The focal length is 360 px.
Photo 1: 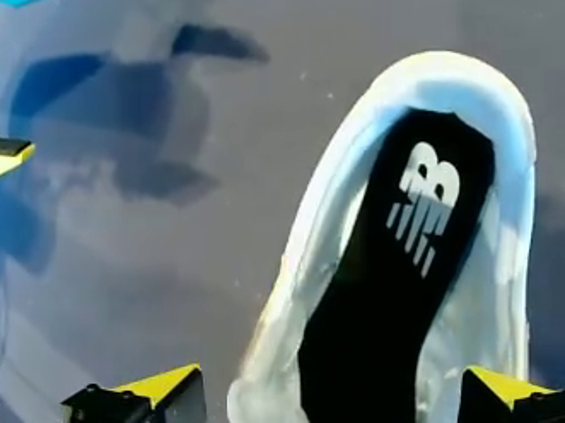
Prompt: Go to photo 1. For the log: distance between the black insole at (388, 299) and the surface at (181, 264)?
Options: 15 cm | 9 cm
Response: 15 cm

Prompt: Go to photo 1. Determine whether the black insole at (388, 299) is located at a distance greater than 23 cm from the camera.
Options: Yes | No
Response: No

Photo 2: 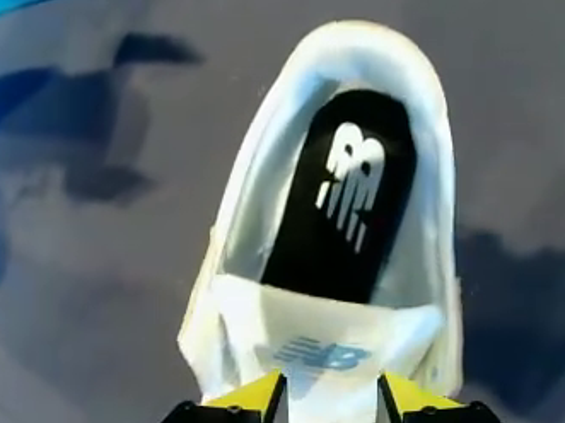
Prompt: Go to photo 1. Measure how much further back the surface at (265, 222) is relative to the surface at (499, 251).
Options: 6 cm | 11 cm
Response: 11 cm

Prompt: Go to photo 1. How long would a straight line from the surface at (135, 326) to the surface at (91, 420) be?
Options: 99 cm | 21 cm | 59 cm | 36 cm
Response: 21 cm

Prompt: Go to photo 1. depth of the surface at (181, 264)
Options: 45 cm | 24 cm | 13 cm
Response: 24 cm

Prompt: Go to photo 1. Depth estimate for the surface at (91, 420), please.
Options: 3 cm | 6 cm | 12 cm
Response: 6 cm

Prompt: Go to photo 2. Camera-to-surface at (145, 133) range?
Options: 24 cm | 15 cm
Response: 24 cm

